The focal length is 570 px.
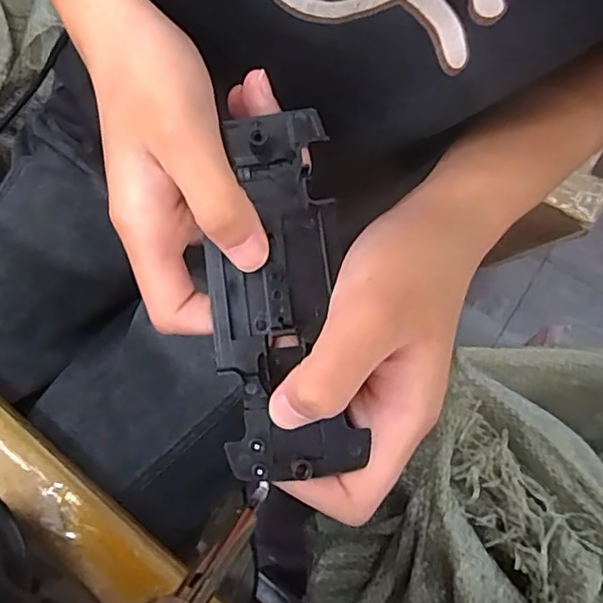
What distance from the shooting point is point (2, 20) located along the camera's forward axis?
1.822 ft

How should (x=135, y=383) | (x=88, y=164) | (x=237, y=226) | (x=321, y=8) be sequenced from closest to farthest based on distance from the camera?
1. (x=237, y=226)
2. (x=321, y=8)
3. (x=135, y=383)
4. (x=88, y=164)

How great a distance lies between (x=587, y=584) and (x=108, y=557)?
0.311m

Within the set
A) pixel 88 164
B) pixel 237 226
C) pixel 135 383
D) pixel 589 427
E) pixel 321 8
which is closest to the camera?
pixel 237 226

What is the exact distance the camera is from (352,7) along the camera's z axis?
232mm

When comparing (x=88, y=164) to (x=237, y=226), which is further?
(x=88, y=164)

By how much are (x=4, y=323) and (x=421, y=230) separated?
0.277 meters

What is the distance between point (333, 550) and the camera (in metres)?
0.438

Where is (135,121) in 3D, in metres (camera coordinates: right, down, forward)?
(-0.056, -0.059, 0.179)

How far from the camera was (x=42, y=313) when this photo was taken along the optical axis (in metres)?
0.365

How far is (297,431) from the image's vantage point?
0.635 ft

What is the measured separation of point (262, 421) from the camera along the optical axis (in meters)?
0.193

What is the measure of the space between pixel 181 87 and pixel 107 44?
0.119ft

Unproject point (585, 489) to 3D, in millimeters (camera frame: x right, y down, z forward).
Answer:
(177, 120, 406)

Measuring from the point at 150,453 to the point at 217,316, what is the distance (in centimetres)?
16.9

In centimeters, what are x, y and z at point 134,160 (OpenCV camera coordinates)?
(-5.7, -4.7, 18.2)

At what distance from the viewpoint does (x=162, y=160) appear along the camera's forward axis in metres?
0.183

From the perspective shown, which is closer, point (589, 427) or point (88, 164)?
point (88, 164)

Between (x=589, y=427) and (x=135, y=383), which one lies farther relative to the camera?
(x=589, y=427)

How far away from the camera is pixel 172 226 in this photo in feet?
0.636

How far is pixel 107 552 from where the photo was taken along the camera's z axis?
171 mm

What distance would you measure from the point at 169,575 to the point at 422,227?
0.137 meters

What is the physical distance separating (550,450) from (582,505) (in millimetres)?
38
